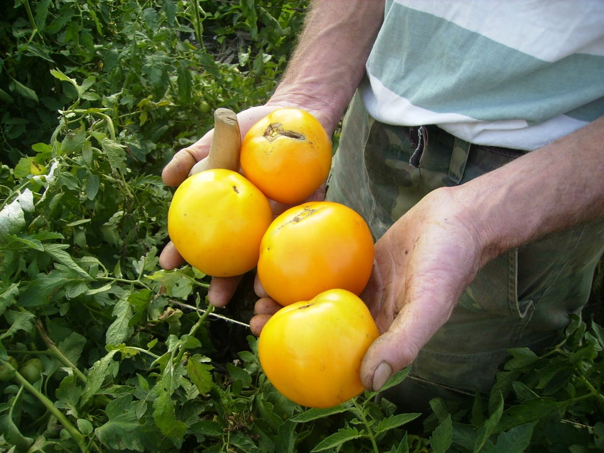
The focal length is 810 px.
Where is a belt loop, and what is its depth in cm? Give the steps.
Pixel: (458, 160)
Endpoints: (454, 182), (462, 139)
Span in pixels = √((462 − 454)² + (182 − 139)²) = 44 px
Real span ≈ 4.0 cm
Distance from the camera = focal length × real span ÷ span in pixels = 810 × 4.0 ÷ 44 = 73.6 cm
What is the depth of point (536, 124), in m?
0.708
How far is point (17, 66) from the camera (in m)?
1.068
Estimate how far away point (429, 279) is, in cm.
63.4
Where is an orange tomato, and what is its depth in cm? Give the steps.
Pixel: (318, 348)
Endpoints: (279, 391), (360, 299)
Span in pixels = √((360 − 279)² + (391 − 299)²) = 123 px
Real span ≈ 9.6 cm
Distance from the camera = focal length × real span ÷ span in pixels = 810 × 9.6 ÷ 123 = 63.2 cm
